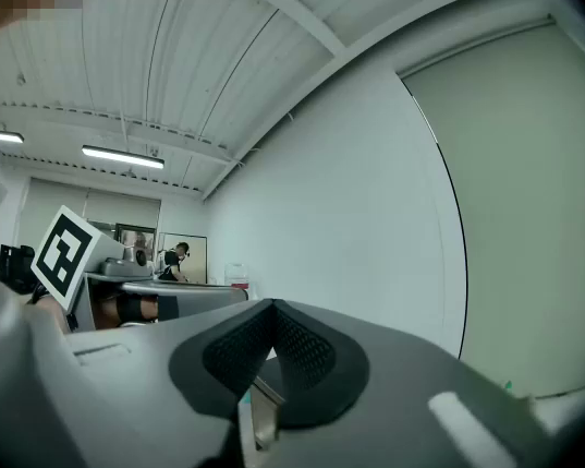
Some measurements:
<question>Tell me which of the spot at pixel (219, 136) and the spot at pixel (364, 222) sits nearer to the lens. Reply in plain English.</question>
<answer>Comparing the spot at pixel (219, 136) and the spot at pixel (364, 222), the smaller distance from the camera belongs to the spot at pixel (364, 222).</answer>
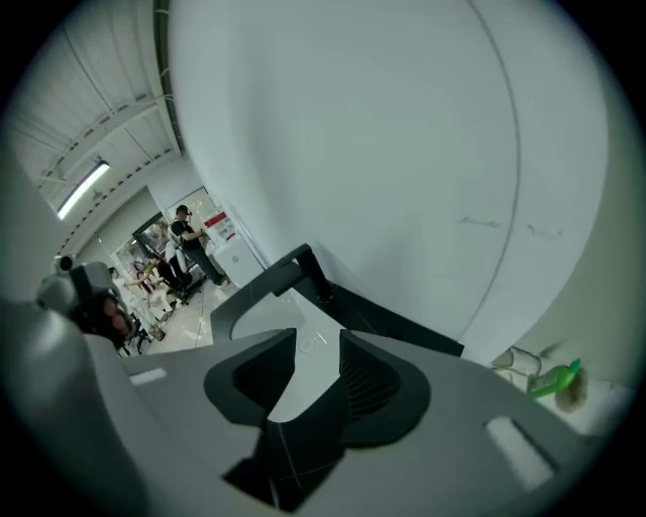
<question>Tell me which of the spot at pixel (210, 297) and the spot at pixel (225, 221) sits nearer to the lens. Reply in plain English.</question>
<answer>Comparing the spot at pixel (210, 297) and the spot at pixel (225, 221), the smaller distance from the camera belongs to the spot at pixel (225, 221).</answer>
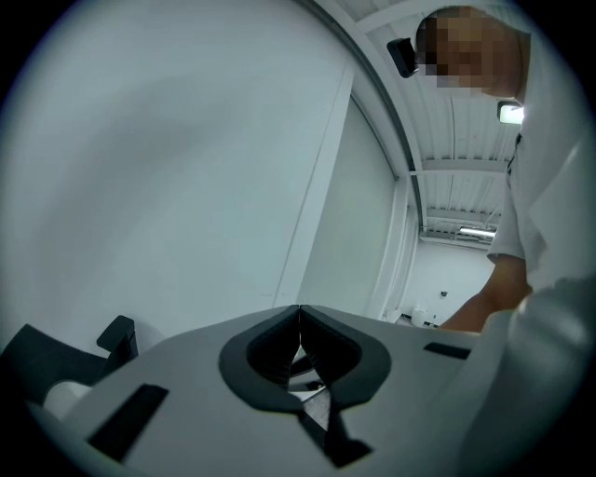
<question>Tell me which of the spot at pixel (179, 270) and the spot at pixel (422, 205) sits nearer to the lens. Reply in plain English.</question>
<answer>Comparing the spot at pixel (179, 270) and the spot at pixel (422, 205), the smaller distance from the camera belongs to the spot at pixel (179, 270).</answer>
